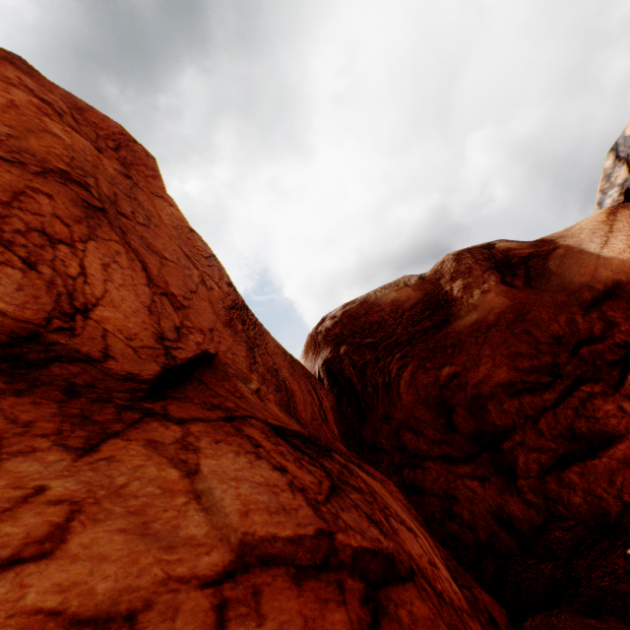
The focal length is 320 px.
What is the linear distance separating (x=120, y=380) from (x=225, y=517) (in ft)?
7.32

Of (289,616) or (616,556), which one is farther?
(616,556)

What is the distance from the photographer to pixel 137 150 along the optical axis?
8688 mm

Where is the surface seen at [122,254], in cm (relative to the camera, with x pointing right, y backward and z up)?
(-326, -533, 102)

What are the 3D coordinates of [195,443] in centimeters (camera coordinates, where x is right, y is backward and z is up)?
(-114, -299, -122)

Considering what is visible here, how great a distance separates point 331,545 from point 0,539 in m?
2.07

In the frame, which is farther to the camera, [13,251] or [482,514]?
[482,514]

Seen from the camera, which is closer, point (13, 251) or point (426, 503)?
point (13, 251)

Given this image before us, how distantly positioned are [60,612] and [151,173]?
980 cm

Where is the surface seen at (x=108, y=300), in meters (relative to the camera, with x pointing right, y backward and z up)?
(-2.98, -4.55, 0.21)

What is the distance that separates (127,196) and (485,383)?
11153 millimetres

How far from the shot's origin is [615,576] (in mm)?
6027

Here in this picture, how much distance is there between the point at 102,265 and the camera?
4781mm

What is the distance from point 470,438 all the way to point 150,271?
31.9 ft

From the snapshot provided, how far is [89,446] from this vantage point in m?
2.42

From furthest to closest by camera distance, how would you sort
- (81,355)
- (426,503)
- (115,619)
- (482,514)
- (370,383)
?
1. (370,383)
2. (426,503)
3. (482,514)
4. (81,355)
5. (115,619)

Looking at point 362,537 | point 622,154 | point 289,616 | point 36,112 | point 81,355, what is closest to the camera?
point 289,616

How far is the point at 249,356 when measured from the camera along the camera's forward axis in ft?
23.0

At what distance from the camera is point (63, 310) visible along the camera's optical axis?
3842mm

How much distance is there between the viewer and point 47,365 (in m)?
3.16

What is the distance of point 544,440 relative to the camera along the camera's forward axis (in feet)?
28.0

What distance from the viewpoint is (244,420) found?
157 inches

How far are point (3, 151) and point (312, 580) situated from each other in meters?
6.75
